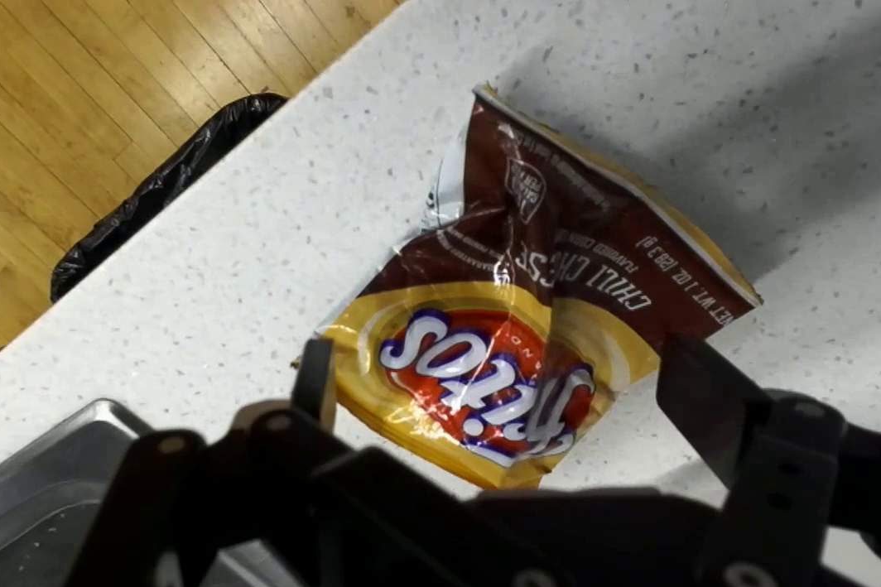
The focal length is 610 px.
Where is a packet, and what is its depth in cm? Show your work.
Pixel: (508, 321)
Edges: (442, 466), (631, 174)
Apparent size = √((631 − 442)² + (466 − 174)²) = 348 px
Actual size ≈ 11.8 cm
Depth = focal length × actual size ÷ apparent size = 610 × 11.8 ÷ 348 = 20.7 cm
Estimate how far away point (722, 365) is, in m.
0.14
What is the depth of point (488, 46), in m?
0.20
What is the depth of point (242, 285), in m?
0.24
